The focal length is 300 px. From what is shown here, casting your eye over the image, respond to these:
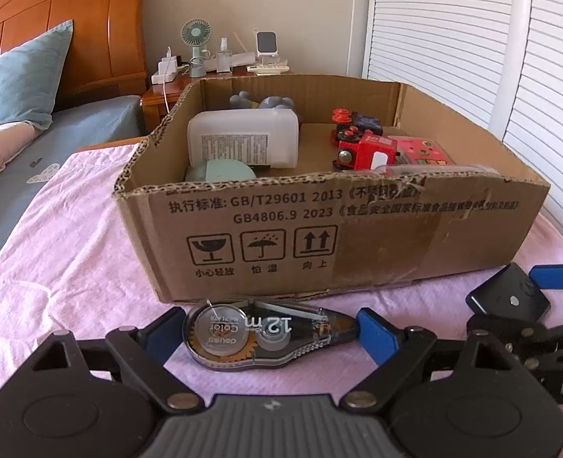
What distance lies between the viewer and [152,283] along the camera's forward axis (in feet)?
0.47

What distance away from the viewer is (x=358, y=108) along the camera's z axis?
1.109 feet

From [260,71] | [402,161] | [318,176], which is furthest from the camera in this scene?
[260,71]

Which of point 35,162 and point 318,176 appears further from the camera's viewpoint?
point 35,162

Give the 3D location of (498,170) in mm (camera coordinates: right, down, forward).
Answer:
(168, -46, 186)

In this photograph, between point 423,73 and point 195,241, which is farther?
point 423,73

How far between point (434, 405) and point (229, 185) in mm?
100

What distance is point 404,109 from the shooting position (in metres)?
0.33

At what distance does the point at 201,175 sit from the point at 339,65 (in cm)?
116.0

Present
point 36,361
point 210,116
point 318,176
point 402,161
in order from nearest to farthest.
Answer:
point 36,361 → point 318,176 → point 210,116 → point 402,161

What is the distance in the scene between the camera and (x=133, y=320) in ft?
0.49

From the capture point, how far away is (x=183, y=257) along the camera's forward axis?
134 millimetres

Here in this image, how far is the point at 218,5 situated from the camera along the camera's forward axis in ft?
2.87

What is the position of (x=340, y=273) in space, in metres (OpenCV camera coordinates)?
(0.031, 0.023, 0.156)

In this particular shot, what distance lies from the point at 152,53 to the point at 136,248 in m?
1.10

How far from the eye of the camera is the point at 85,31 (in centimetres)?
67.4

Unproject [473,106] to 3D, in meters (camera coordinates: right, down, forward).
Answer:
(0.452, -0.290, 0.562)

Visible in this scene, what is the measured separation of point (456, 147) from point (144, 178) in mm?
259

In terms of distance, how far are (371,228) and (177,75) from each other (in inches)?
39.15

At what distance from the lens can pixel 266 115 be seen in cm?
22.2

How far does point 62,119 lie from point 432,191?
0.97 metres

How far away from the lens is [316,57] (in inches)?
42.40
